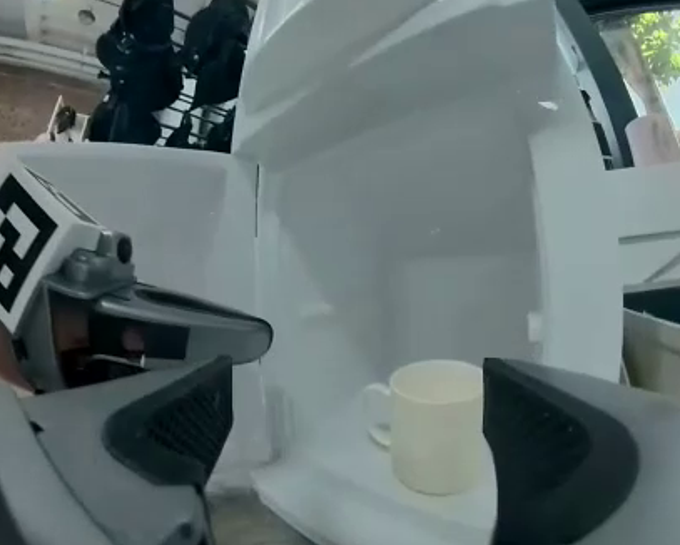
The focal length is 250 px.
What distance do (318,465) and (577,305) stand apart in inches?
11.82

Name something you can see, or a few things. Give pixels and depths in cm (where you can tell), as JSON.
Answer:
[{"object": "cup", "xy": [438, 428], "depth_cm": 16.7}, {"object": "white ledge", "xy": [334, 509]}]

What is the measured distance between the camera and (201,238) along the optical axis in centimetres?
24.2

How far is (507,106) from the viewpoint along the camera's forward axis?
0.112 m

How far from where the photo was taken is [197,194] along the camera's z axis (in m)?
0.233

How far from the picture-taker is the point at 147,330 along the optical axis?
0.400 ft

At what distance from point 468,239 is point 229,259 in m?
0.268

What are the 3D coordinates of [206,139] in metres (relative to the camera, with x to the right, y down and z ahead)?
(-0.552, -0.526, 0.874)

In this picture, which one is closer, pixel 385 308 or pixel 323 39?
pixel 323 39

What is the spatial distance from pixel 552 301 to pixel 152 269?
321mm

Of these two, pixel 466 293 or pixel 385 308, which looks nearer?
pixel 466 293

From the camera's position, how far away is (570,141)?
8.9 cm

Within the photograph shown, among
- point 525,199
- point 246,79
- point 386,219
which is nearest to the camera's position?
point 246,79

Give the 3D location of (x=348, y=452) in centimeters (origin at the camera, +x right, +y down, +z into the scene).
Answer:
(0.8, 21.7, 27.5)

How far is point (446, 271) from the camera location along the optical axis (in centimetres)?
29.4

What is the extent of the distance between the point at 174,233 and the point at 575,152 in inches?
12.65

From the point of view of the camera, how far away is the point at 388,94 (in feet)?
0.460

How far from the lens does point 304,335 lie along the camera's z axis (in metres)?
0.279
